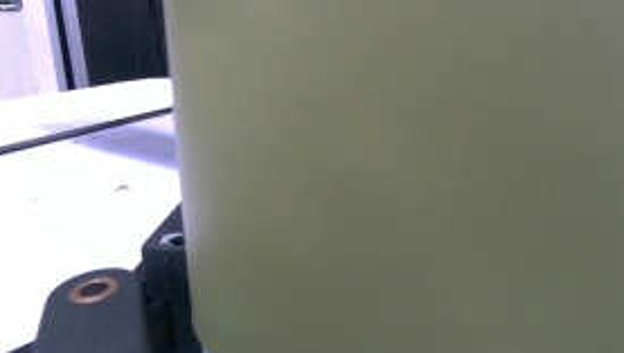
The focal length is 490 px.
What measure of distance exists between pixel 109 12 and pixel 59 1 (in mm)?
159

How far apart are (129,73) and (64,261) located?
6.264 feet

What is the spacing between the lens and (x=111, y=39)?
1.91m

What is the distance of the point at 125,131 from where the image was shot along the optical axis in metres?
0.41

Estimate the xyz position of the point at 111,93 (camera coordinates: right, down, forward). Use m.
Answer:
(-0.219, -0.093, 0.568)

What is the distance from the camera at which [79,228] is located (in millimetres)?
250

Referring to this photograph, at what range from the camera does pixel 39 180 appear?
313mm

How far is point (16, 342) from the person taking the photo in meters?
0.17

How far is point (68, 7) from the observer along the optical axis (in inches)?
71.05

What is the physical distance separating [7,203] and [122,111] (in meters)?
0.22

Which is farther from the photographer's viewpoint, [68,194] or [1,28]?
[1,28]

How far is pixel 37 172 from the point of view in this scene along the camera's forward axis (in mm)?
327

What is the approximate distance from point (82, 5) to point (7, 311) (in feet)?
6.24

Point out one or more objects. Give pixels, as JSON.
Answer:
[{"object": "container", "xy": [458, 138]}]

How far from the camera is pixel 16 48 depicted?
1.73m

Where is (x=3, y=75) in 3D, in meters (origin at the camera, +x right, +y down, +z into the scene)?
(-0.999, -0.334, 1.713)
